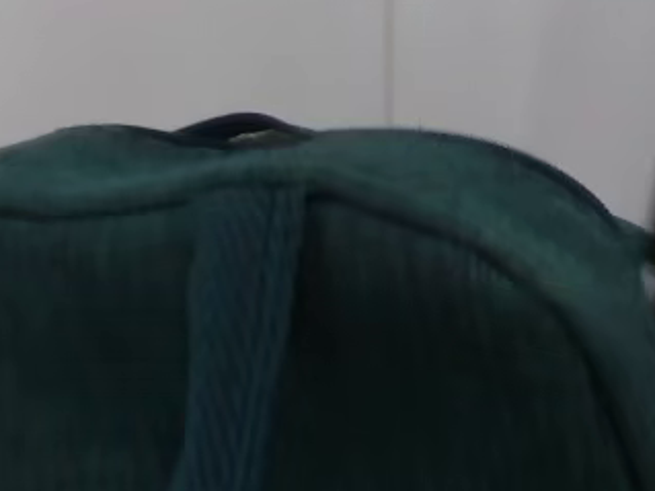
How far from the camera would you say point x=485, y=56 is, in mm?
Approximately 824 mm.
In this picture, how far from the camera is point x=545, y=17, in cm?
Approximately 88.3 cm.
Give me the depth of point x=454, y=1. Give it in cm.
Approximately 79.2 cm.
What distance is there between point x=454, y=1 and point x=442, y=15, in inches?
Approximately 0.7 in.
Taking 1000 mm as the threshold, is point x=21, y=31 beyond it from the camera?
No.
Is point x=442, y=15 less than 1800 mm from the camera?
Yes.
